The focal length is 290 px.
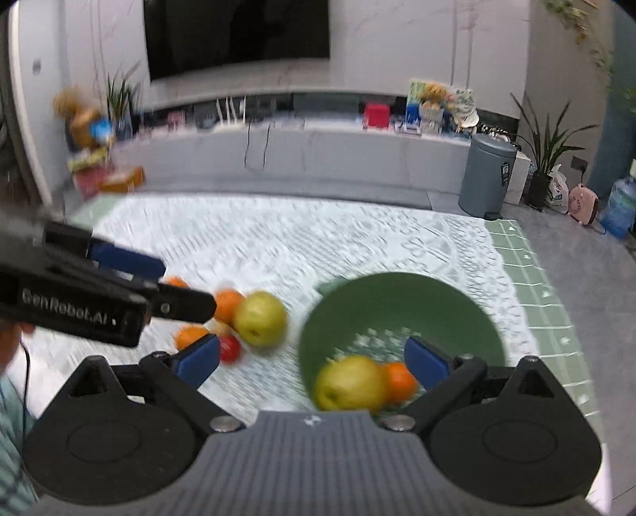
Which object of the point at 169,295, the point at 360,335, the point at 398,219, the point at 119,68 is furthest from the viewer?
the point at 119,68

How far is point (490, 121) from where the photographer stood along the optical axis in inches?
57.02

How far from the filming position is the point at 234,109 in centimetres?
165.5

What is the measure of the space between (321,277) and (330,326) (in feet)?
0.45

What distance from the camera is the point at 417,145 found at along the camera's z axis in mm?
1426

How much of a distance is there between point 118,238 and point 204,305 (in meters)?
0.54

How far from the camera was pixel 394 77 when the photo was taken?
4.692ft

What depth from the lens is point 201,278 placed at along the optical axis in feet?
1.45

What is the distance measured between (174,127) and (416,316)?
2106 millimetres

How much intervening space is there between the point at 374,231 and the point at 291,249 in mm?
156

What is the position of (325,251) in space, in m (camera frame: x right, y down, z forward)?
(0.020, -0.026, 0.488)

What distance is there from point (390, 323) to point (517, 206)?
168.9cm

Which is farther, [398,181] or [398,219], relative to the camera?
[398,181]

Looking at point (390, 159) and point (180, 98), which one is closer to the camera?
point (390, 159)

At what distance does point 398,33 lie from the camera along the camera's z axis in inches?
48.98

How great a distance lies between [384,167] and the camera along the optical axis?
5.067 feet

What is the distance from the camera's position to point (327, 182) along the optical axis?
1664 millimetres

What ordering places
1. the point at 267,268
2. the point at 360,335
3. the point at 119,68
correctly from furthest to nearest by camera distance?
the point at 119,68 → the point at 267,268 → the point at 360,335

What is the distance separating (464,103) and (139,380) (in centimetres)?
188.6

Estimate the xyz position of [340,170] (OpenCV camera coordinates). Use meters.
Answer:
(0.151, -0.539, 1.609)

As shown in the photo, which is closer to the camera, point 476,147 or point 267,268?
point 267,268

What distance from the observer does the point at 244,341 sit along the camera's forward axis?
13.01 inches

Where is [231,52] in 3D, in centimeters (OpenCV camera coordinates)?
(-48.3, -127.0, 138.3)
